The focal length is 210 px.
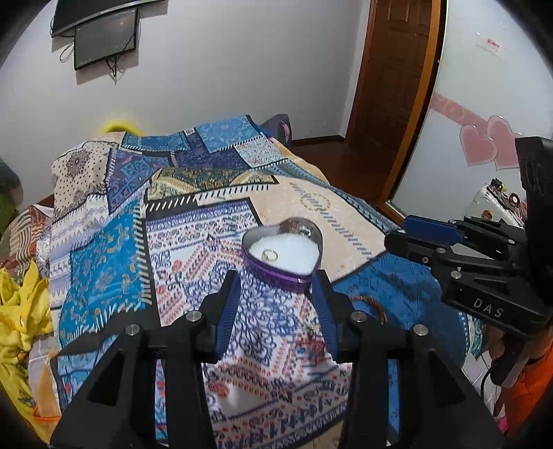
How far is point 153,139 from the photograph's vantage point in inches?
27.15

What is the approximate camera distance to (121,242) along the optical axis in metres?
0.23

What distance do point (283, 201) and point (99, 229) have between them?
38.1 centimetres

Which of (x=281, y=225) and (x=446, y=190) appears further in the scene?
(x=446, y=190)

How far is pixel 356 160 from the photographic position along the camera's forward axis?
1.91 metres

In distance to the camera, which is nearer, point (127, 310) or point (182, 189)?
point (127, 310)

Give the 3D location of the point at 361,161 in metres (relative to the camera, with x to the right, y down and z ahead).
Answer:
(0.818, -0.593, 1.897)

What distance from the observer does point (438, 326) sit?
0.18 m

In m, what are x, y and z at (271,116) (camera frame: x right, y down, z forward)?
(-0.048, -0.855, 1.557)

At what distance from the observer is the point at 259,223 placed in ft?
1.05

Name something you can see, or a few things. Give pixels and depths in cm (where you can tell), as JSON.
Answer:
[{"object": "gold ring", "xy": [270, 255]}, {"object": "purple heart-shaped tin", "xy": [300, 278], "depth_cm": 21.8}, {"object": "bedspread", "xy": [194, 242], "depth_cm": 27.4}, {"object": "wooden door", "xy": [394, 86], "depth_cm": 132.1}]

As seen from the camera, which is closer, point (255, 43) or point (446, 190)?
point (446, 190)

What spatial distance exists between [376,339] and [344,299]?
29 millimetres

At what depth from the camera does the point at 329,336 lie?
78mm

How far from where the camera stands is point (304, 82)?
4.851 feet

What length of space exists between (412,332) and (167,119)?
1.49 meters

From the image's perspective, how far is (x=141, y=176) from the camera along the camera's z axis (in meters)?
0.38

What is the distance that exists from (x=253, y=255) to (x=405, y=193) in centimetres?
122.2
